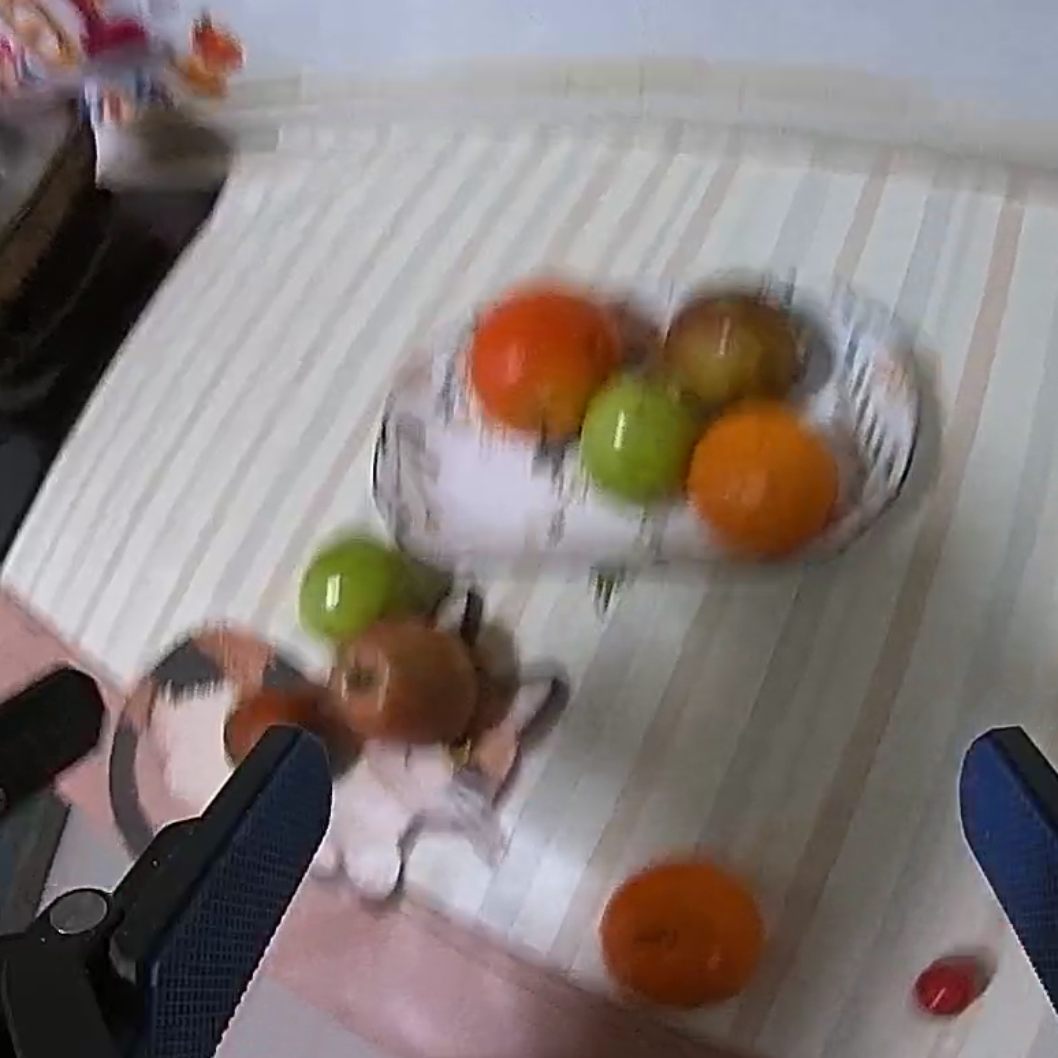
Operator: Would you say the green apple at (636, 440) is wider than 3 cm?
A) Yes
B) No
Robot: A
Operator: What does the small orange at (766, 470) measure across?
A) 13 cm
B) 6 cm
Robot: B
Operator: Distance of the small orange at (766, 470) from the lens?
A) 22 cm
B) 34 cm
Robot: B
